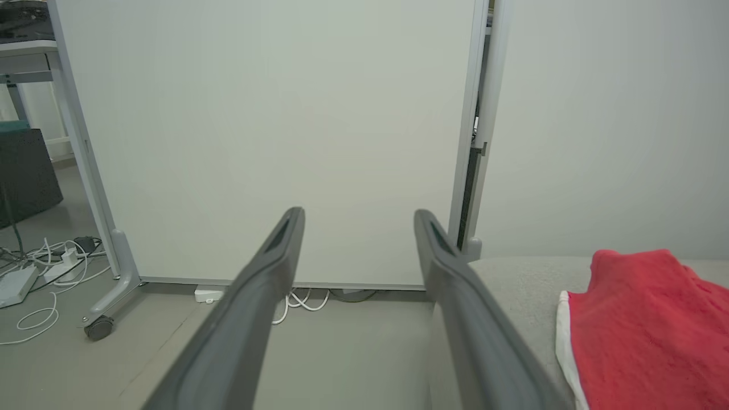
Query: How far is the spot at pixel [545, 72] from me, looking through this camera?
Result: about 0.604 m
Query: How far is the spot at pixel [99, 243] from me, looking through this camera?
Result: about 1.159 m
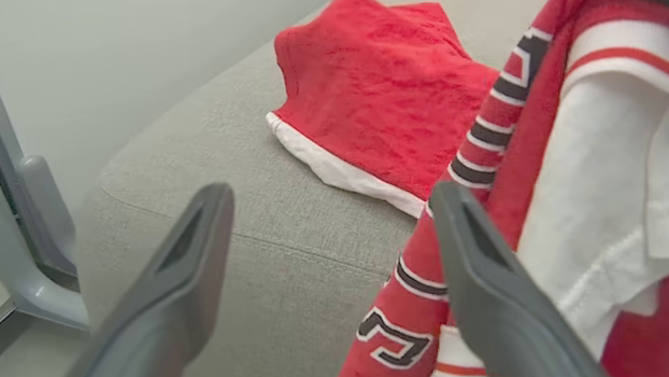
Query: How far is the spot at pixel [528, 306] from me, looking through this camera?
Result: about 0.074 m
Query: How far is the spot at pixel [478, 251] from me, looking through this camera?
Result: about 0.085 m
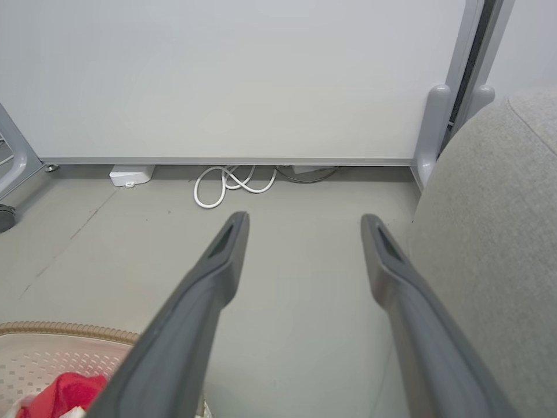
Query: How far is the spot at pixel [189, 27] from me, looking through this camera?
Result: about 0.498 m
Query: How far is the spot at pixel [489, 343] from me, looking through this camera?
Result: about 0.173 m
